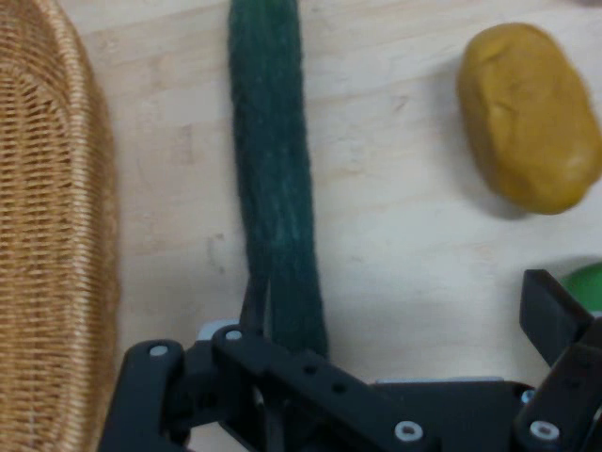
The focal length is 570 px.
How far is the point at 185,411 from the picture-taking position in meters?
0.132

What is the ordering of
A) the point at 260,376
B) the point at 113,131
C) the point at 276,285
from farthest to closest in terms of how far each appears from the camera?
the point at 113,131
the point at 276,285
the point at 260,376

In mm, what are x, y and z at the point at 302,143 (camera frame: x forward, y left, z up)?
(289, 0, 42)

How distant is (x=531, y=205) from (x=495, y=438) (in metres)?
0.181

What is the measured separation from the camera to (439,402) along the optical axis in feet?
0.364

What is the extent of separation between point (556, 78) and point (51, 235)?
0.891 feet

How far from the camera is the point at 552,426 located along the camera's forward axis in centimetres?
9.4

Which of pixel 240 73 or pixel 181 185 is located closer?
pixel 240 73

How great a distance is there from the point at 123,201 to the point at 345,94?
0.461 feet

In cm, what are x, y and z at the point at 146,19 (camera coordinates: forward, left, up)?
(34.7, 9.4, 12.5)

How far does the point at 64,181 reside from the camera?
328mm

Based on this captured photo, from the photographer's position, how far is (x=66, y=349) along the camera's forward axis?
30.6 centimetres

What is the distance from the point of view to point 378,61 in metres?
0.320

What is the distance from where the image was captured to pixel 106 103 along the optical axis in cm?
34.1

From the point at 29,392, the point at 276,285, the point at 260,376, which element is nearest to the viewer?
the point at 260,376

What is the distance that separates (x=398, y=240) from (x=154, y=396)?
20.7 centimetres

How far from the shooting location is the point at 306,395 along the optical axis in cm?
10.6

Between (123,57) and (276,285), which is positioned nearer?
(276,285)

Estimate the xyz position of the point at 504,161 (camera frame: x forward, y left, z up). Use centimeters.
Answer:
(25.3, -9.0, 2.8)

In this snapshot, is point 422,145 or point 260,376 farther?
point 422,145

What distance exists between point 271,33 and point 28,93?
15.6 cm

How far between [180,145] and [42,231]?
9.1 centimetres

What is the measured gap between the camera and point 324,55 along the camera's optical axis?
326 mm
